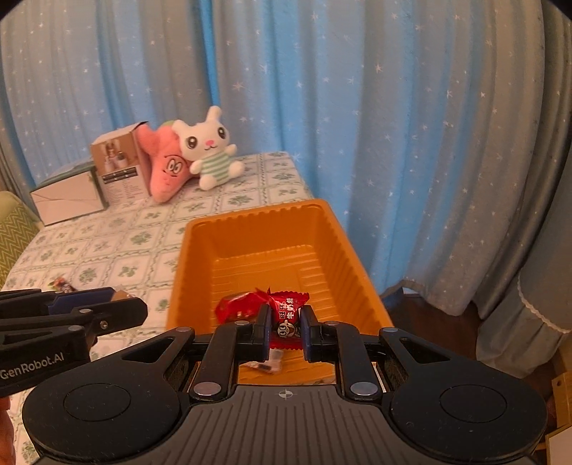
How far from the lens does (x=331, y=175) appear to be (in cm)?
86.0

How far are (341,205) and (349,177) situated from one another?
0.351 feet

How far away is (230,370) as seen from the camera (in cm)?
6.5

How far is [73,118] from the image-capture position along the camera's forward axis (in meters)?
0.73

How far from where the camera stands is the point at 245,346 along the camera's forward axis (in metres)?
0.09

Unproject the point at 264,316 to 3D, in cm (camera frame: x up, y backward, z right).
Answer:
(-2.9, -11.1, -0.9)

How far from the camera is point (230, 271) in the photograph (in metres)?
0.39

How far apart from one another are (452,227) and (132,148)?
1.10m

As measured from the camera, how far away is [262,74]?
624 millimetres

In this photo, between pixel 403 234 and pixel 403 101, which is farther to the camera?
pixel 403 234

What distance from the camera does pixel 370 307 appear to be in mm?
244

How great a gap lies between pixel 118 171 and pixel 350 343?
27.15 inches

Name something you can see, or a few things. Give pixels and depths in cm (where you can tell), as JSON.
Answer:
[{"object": "red wrapped candy", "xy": [287, 317], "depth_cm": 13.3}, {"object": "dark packet", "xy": [265, 363]}]

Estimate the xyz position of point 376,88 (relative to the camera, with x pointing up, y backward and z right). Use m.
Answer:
(0.454, -0.634, 0.261)

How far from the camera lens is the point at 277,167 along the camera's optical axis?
2.181 feet

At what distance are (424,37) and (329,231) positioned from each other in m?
0.69

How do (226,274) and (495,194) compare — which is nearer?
(226,274)

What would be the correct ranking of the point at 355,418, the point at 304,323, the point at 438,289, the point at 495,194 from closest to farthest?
the point at 355,418
the point at 304,323
the point at 495,194
the point at 438,289
